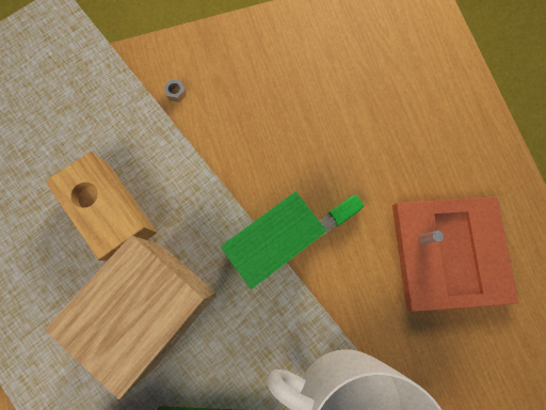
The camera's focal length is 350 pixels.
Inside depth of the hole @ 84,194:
0.01 meters
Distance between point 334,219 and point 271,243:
0.07 meters
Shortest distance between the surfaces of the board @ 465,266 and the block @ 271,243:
0.07 meters
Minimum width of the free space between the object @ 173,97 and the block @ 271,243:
0.13 meters
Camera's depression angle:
78 deg
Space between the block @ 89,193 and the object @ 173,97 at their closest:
0.08 meters
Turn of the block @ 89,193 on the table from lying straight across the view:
52 deg
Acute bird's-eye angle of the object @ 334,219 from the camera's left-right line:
35 deg
